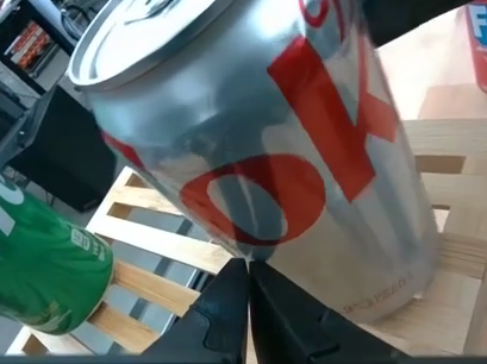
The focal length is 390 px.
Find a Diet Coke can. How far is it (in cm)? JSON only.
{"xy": [229, 77], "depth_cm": 7.6}
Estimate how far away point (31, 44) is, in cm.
363.5
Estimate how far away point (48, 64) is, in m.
3.934
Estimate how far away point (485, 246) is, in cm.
13.2
